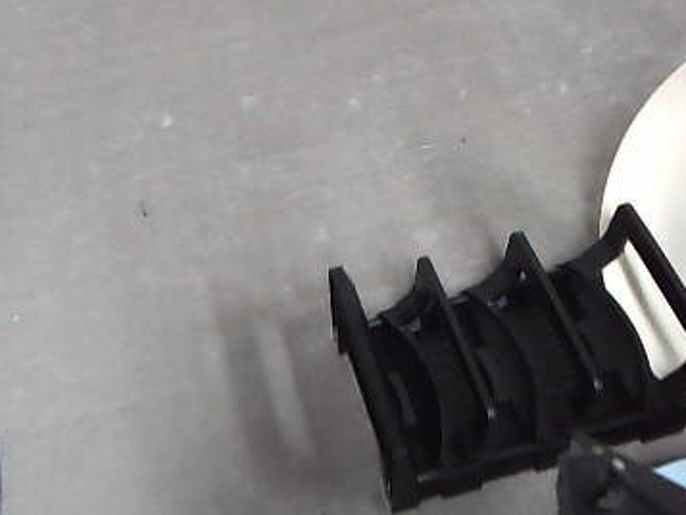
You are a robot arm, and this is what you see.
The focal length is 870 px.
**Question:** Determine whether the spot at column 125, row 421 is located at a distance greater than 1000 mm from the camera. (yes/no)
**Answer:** No.

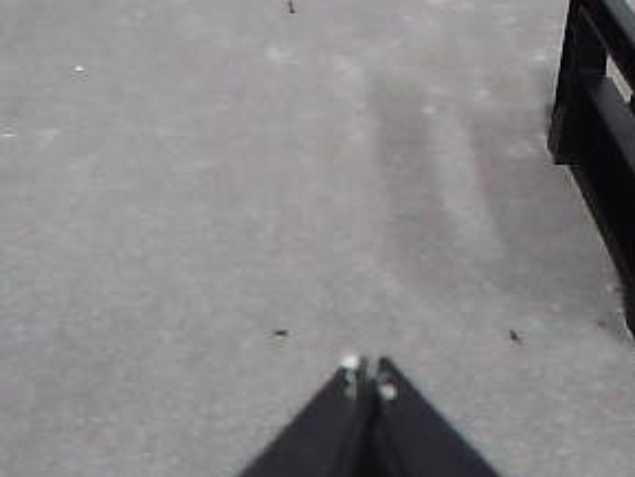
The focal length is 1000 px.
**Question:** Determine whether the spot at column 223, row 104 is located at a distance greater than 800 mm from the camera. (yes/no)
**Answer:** No.

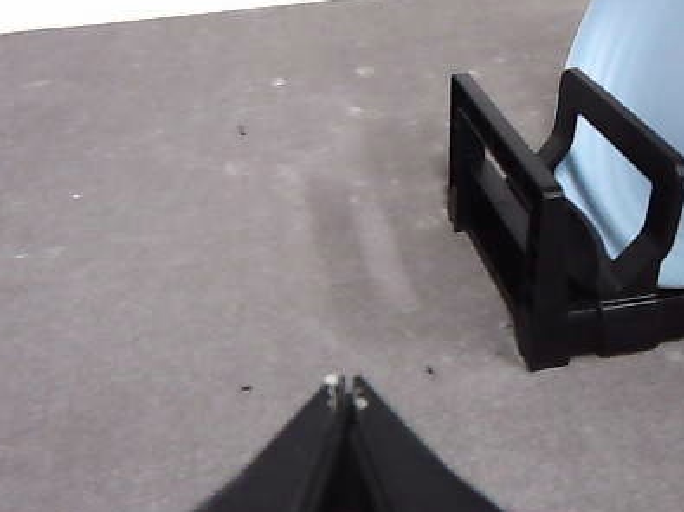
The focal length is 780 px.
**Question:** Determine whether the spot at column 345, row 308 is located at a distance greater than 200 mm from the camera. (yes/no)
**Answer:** Yes.

